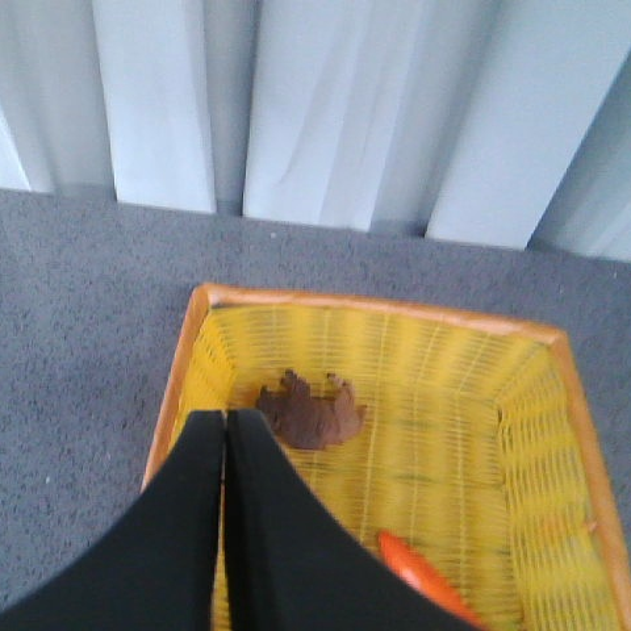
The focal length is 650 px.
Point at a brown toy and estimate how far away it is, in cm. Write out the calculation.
Position in the image: (310, 410)
Edge pixels: (287, 371), (335, 443)
Size in pixels = sqrt((335 - 287)^2 + (443 - 371)^2) = 87 px
Actual size ≈ 6.4 cm
Distance from the camera = focal length * actual size / size in pixels = 650 * 6.4 / 87 = 47.8 cm
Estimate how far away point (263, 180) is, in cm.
60.5
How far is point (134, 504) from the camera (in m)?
0.08
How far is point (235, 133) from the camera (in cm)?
58.9
